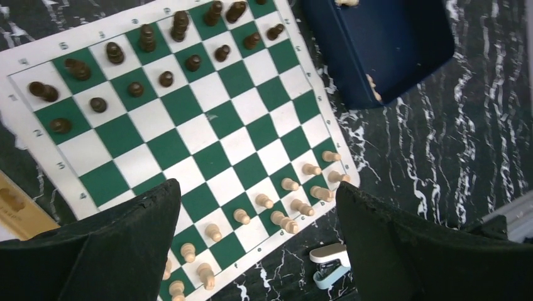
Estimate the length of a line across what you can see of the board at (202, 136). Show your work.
Actual size: about 33.5 cm
Edge pixels: (60, 193), (323, 88)
Size in the image = sqrt((323 - 60)^2 + (193 - 88)^2) = 283 px
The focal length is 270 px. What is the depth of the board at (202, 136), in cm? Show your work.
Distance from the camera = focal length * actual size / size in the image = 270 * 33.5 / 283 = 32.0 cm
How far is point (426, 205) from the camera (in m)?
0.484
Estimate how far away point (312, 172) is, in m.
0.362
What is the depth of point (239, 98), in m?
0.336
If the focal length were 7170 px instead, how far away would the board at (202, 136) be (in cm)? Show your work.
Distance from the camera = focal length * actual size / size in the image = 7170 * 33.5 / 283 = 848.7 cm
